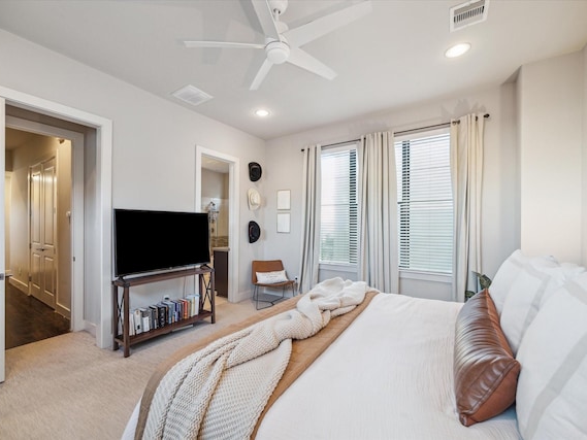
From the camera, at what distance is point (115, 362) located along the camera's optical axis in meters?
2.44

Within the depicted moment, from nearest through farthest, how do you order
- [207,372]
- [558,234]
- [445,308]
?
[207,372] → [445,308] → [558,234]

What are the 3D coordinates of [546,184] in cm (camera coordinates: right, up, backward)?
(237, 33, -268)

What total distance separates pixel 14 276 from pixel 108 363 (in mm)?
4602

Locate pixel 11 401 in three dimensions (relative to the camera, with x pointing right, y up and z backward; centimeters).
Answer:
(-201, -129, -185)

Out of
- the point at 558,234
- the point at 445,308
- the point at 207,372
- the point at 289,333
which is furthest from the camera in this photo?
the point at 558,234

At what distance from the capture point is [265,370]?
1100 millimetres

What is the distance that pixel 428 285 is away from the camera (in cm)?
353

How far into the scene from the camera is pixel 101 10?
1900mm

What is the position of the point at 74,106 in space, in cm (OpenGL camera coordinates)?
(-208, 108, -249)

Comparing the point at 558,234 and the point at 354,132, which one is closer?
the point at 558,234

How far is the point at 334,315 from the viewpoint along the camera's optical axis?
183 centimetres

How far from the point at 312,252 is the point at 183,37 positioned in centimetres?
312

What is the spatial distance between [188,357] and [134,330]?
1993 mm

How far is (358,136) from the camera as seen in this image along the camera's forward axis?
13.2 ft

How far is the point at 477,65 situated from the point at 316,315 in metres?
2.84

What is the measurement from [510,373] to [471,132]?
3021 millimetres

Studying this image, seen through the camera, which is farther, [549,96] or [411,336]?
[549,96]

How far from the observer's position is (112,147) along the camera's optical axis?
277 cm

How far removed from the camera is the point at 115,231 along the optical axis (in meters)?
2.60

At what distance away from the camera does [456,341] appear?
4.30ft

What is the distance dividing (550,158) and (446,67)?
129 cm

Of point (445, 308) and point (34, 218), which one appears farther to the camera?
point (34, 218)
